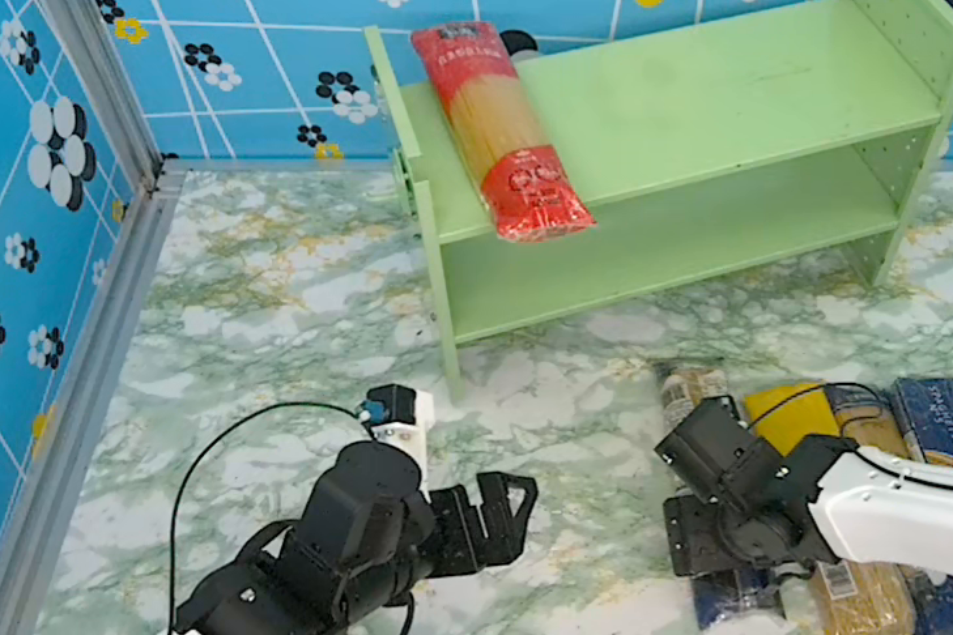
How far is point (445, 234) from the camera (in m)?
0.80
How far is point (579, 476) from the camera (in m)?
0.96
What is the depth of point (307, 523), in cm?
60.3
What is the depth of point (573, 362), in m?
1.04
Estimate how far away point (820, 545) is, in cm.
64.2
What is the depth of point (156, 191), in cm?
123.2
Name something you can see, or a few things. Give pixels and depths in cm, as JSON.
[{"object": "red spaghetti package", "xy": [531, 191], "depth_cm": 76.4}, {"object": "green two-tier wooden shelf", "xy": [771, 139], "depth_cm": 87.3}]
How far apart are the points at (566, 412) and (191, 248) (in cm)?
49.8
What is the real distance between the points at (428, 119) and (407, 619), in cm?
43.8
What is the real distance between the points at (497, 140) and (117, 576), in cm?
54.2
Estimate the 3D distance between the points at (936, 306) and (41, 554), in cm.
97.2
